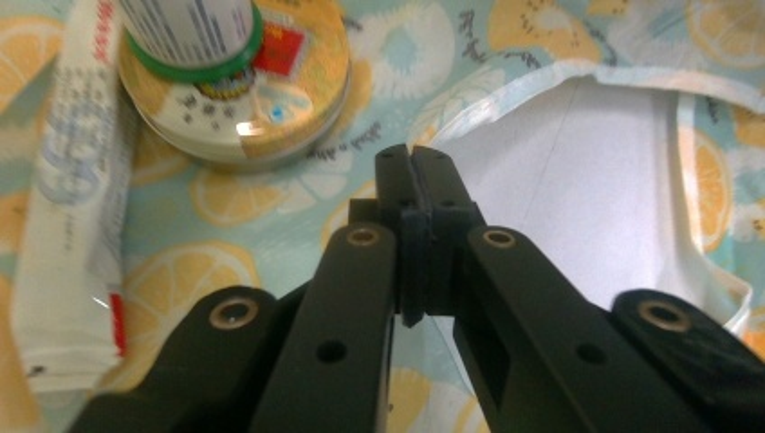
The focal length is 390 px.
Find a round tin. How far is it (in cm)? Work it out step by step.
Pixel: (246, 121)
Opposite edges: (146, 119), (349, 59)
Size in pixels = √((349 - 146)² + (119 - 59)²) = 212 px
True size ≈ 6.3 cm
Distance = focal length · true size / size in pixels = 390 · 6.3 / 212 = 11.6 cm
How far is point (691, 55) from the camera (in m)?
0.16
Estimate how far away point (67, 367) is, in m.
0.10
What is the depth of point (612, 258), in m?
0.14
